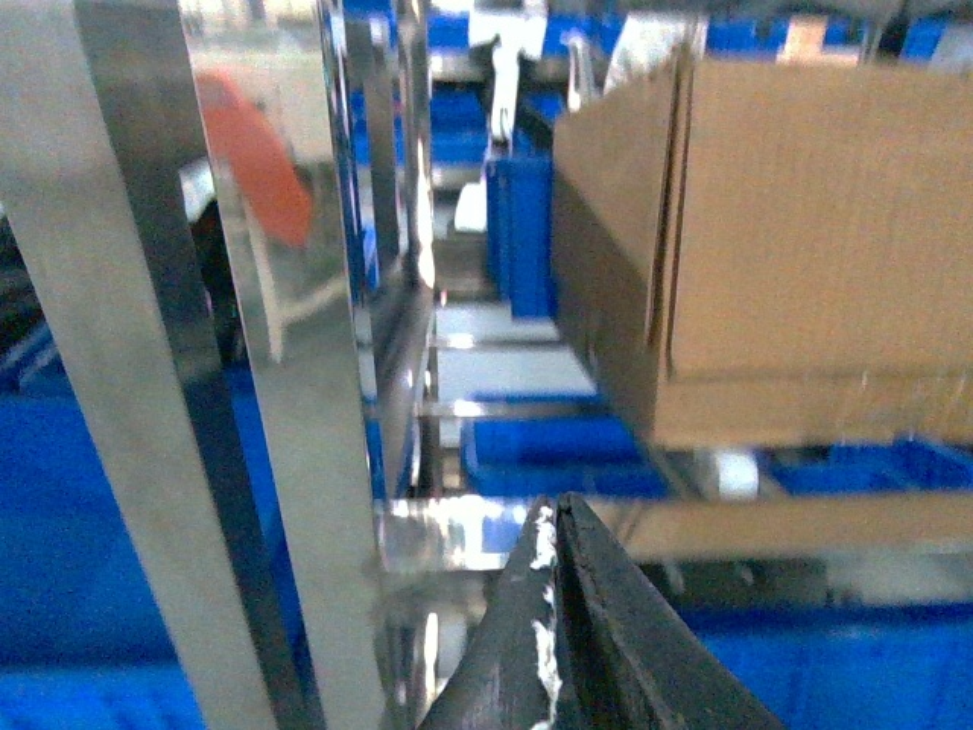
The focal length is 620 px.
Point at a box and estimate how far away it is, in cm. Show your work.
Location: (765, 219)
Edge pixels: (762, 63), (762, 443)
Span in pixels = 443 - 63 = 380 px
Physical span ≈ 19.7 cm
Distance from the camera = focal length × physical span / span in pixels = 620 × 19.7 / 380 = 32.1 cm
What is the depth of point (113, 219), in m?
0.189
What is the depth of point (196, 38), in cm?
17.3
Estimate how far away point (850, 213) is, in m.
0.303
